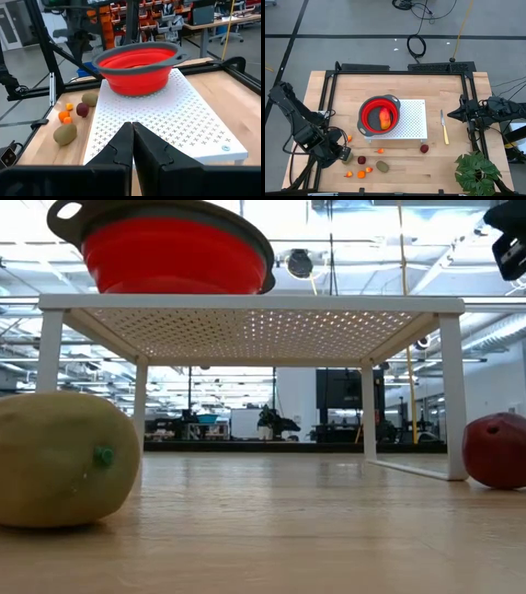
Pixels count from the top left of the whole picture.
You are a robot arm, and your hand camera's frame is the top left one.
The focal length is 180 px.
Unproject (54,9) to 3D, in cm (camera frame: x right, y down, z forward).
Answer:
(-21.9, -25.6, 48.7)

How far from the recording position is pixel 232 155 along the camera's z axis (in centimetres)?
23.6

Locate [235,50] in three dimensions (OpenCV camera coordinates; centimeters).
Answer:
(211.4, -96.6, 375.8)

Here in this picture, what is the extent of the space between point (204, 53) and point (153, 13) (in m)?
1.092

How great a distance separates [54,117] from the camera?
0.628 metres

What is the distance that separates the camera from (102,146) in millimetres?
270

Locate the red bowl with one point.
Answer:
(139,71)

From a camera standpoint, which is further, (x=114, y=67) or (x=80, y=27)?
(x=80, y=27)

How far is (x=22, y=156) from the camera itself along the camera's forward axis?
465mm

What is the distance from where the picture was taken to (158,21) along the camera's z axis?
7.652ft

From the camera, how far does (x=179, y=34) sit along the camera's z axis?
2414 mm

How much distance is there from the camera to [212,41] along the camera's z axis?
4653 mm

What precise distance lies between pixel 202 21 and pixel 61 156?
7.788 feet

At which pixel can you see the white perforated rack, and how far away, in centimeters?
[179,117], 31.4 centimeters

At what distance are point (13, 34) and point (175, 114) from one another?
6529 mm

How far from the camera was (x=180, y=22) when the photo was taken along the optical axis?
2319 mm

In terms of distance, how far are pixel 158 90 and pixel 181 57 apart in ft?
0.276

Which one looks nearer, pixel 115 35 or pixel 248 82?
pixel 248 82

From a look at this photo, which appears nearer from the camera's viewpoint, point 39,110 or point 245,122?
point 245,122
